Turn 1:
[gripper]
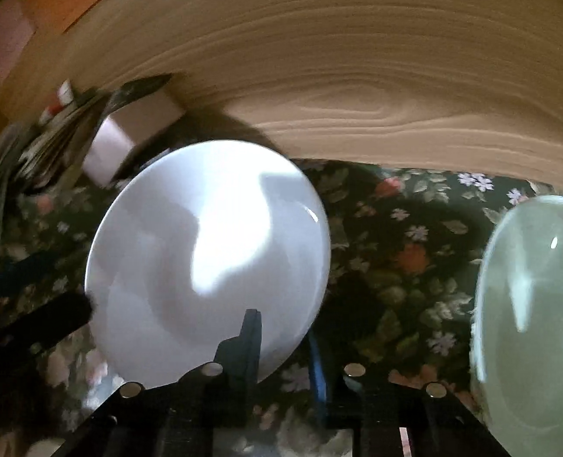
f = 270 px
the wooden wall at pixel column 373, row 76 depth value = 5.9 in.
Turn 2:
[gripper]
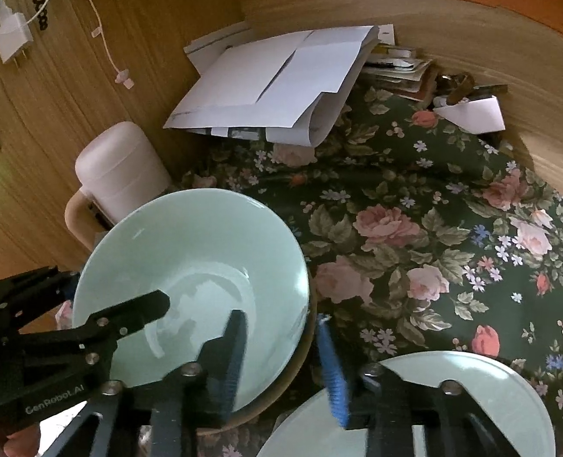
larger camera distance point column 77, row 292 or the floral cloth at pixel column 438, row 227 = The floral cloth at pixel column 438, row 227.
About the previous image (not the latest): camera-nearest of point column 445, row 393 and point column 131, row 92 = Point column 445, row 393.
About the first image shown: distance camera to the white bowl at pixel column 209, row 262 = 6.5 in.
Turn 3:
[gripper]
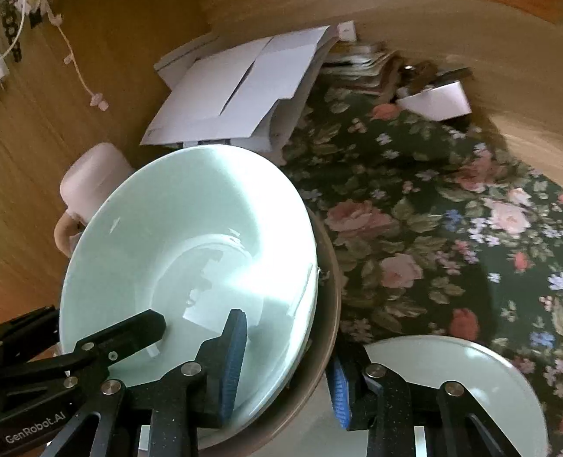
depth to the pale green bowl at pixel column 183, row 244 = 6.3 in.
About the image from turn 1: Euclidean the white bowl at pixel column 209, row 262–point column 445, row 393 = 5.8 in.
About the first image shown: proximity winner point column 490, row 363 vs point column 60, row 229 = Point column 490, row 363.
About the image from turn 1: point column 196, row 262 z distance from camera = 6.6 in.
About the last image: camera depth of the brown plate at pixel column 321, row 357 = 3.2 in.
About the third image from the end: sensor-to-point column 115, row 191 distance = 6.5 in.
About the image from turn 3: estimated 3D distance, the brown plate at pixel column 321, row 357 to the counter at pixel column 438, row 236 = 7.0 in.
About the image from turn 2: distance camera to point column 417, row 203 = 9.3 in.
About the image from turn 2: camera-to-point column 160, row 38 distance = 9.5 in.
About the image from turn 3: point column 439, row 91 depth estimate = 7.7 in.
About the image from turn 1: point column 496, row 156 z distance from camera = 6.1 in.
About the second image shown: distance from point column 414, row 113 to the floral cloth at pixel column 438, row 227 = 4.0 in.
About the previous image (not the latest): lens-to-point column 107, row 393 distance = 2.2 in.
